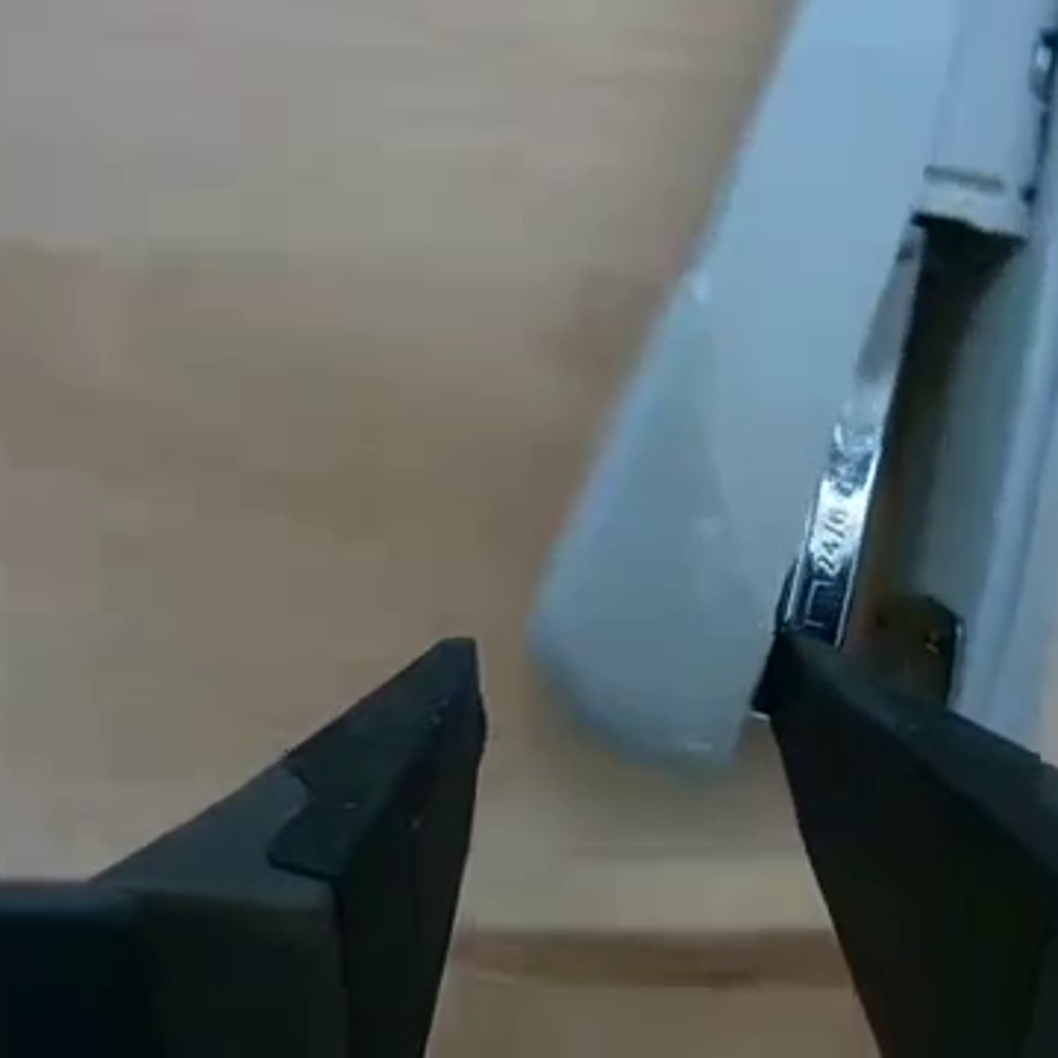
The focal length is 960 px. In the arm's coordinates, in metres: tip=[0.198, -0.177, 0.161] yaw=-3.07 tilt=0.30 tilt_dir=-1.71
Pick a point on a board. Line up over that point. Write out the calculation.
Board: pixel (72, 354)
Where the gripper would land: (564, 550)
Offset right in the picture ≈ -0.137 m
Offset up in the picture ≈ 0.056 m
Picture right, in the arm's axes = (cos(yaw), sin(yaw)) = (cos(-3.07), sin(-3.07)) = (-0.997, -0.072)
Picture up, in the arm's axes = (-sin(yaw), cos(yaw)) = (0.072, -0.997)
Move = offset right * picture right + offset up * picture up = -0.137 * (-0.997, -0.072) + 0.056 * (0.072, -0.997) = (0.141, -0.046) m
Target = tip + move = (0.198, -0.177) + (0.141, -0.046) = (0.339, -0.223) m
Length of the move = sqrt(0.141^2 + (-0.046)^2) = 0.148 m
Lined up already (within 0.02 m)? 0.148 >= 0.02, so no
